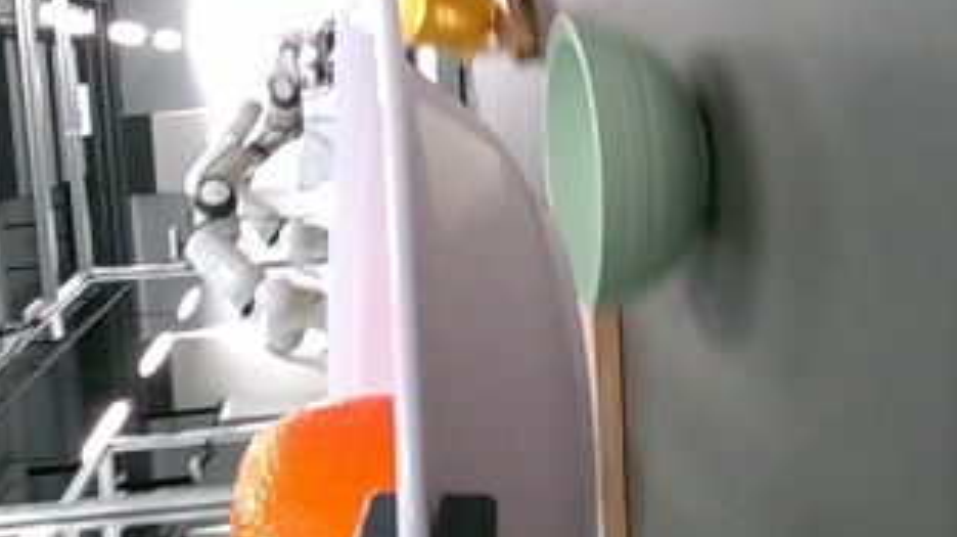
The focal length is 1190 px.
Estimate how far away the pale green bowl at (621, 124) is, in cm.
51.7
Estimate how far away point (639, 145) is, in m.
0.492
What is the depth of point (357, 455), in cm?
21.3
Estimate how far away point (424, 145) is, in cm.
18.7
